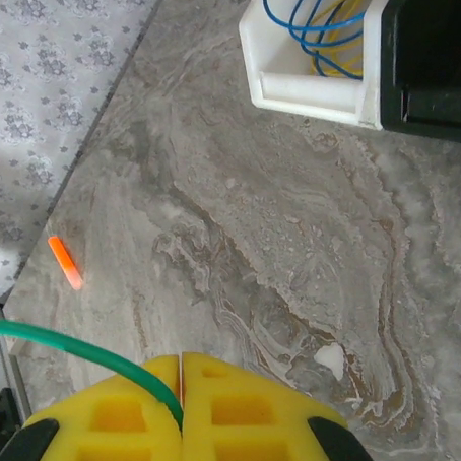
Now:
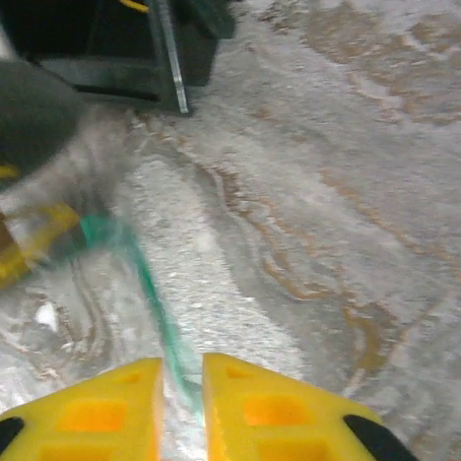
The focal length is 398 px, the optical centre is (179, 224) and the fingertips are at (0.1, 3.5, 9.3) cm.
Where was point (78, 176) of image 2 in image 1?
[405, 219]
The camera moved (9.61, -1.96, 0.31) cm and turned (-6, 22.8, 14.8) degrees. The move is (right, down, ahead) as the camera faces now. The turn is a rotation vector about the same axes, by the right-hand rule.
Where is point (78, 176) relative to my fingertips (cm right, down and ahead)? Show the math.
Match in image 1: (405, 219)
Lens distortion: small
With the camera's turn undone = (405, 219) rotated by (6, -22.8, -14.8) degrees = (217, 148)
Disparity in x = 217 - 78 = 139 px
Pixels from centre = 217 - 179 = 38 px
Depth = (focal length · move right - pixels from centre · move ahead) / disparity = (398 · 9.61 - 38 · 0.31) / 139 = (3824.78 - 11.78) / 139 = 3813 / 139 = 27.4 cm
Right of the camera = (x - centre x) · depth / focal length = (78 - 179) · 27.4 / 398 = -7.0 cm
Down from the camera = (y - centre y) · depth / focal length = (176 - 224) · 27.4 / 398 = -3.3 cm
From the fingertips = (right, down, depth) - fingertips = (-7.0, -3.3, 27.4) - (0.1, 3.5, 9.3) = (-7.1, -6.8, 18.1) cm
Between the fingers? no
